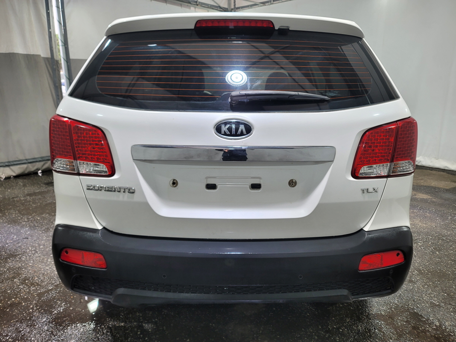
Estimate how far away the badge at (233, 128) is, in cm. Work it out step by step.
Opposite edges: (214, 129), (252, 129)
True size ≈ 15.1 cm
Apparent size = 252 - 214 = 38 px
Focal length ≈ 330 px
Distance from the camera = focal length · true size / apparent size = 330 · 15.1 / 38 = 131.1 cm
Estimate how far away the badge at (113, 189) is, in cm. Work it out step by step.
Opposite edges: (86, 186), (135, 190)
True size ≈ 21.5 cm
Apparent size = √((135 - 86)² + (190 - 186)²) = 49 px
Distance from the camera = focal length · true size / apparent size = 330 · 21.5 / 49 = 144.8 cm
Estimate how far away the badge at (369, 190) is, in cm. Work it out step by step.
Opposite edges: (361, 190), (378, 189)
True size ≈ 7.5 cm
Apparent size = √((378 - 361)² + (190 - 189)²) = 17 px
Distance from the camera = focal length · true size / apparent size = 330 · 7.5 / 17 = 145.6 cm
